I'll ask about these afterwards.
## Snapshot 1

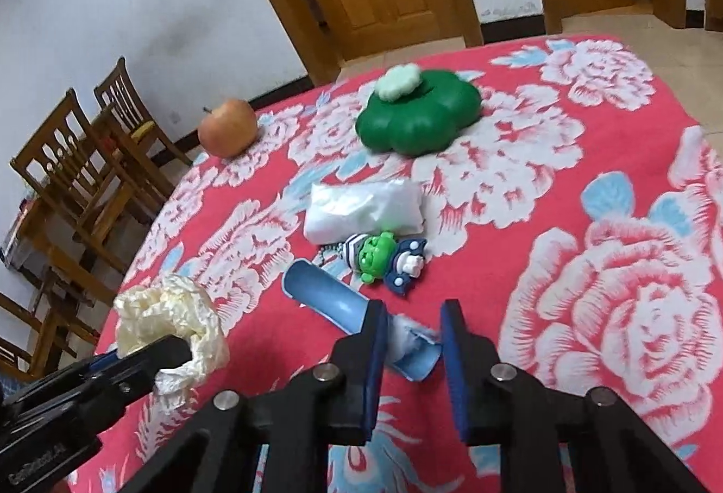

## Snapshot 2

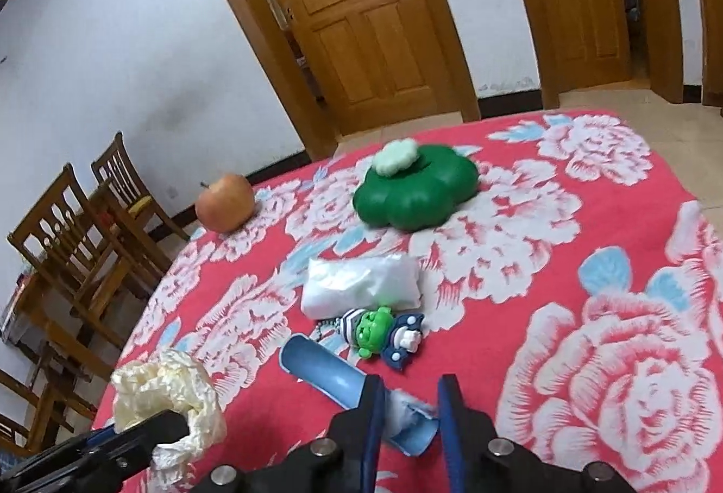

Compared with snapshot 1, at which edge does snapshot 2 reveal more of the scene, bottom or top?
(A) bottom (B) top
(B)
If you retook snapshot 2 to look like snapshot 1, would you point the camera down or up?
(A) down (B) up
(A)
